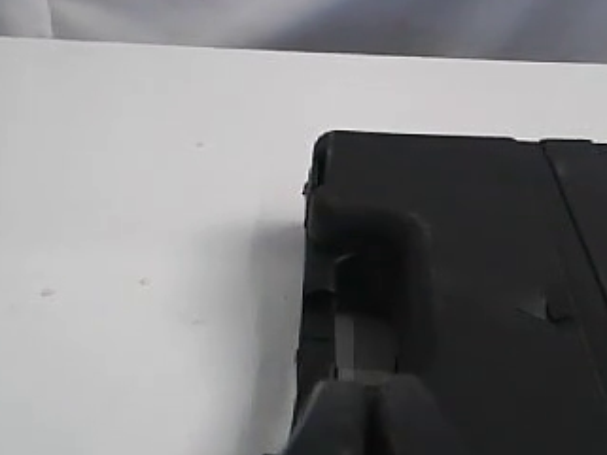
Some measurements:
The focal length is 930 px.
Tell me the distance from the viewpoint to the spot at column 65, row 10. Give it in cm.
91.1 cm
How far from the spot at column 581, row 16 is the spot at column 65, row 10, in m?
0.487 m
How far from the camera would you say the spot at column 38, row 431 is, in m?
0.360 m
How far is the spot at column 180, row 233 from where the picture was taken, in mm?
473 mm
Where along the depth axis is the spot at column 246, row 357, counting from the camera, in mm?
395 mm
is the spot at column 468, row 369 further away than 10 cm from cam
yes
